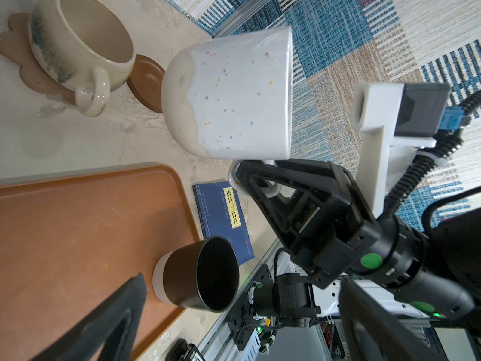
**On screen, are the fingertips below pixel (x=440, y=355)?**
no

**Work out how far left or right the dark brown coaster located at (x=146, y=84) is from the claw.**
17.7 cm to the left

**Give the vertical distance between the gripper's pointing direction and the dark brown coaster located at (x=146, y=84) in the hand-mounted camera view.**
5.7 cm up

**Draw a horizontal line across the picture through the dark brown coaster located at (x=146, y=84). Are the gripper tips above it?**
no

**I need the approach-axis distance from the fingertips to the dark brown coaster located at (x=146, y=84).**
36.3 cm

